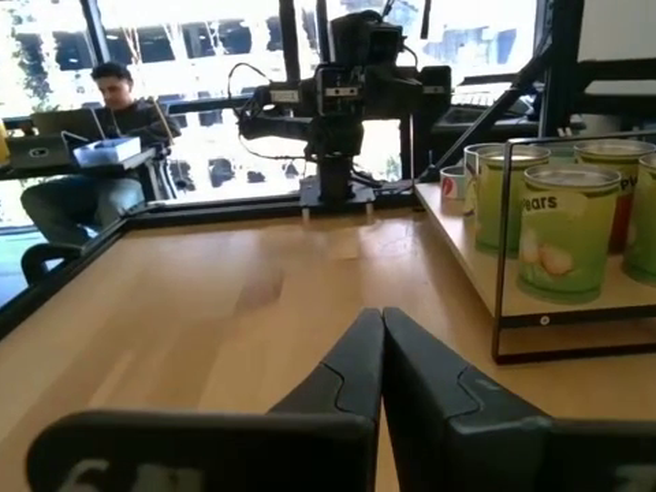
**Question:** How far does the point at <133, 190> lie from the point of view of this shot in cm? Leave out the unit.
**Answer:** 220

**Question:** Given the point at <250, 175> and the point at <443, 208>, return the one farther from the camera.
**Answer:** point at <250, 175>

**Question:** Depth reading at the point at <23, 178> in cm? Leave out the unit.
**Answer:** 194

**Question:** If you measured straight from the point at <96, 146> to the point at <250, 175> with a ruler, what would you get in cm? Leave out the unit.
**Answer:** 140

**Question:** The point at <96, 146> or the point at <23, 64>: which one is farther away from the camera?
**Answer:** point at <23, 64>

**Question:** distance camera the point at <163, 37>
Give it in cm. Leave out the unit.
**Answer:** 296

